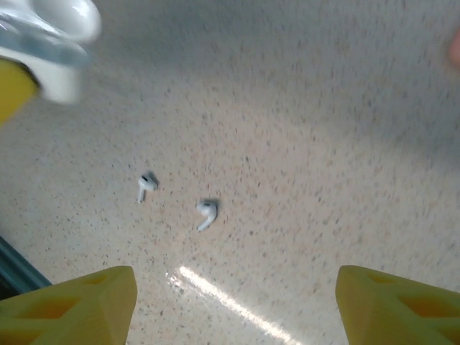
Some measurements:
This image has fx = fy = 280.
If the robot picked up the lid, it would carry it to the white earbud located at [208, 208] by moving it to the right in the frame.
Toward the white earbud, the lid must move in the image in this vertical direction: down.
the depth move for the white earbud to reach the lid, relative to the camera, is closer
